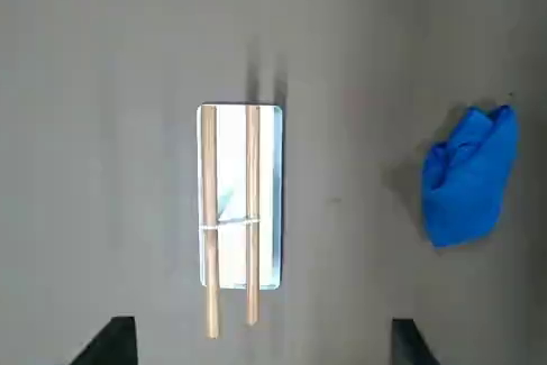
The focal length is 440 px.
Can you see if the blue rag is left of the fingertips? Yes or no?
no

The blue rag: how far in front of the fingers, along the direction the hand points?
about 0.374 m

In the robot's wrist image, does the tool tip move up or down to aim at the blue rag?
up

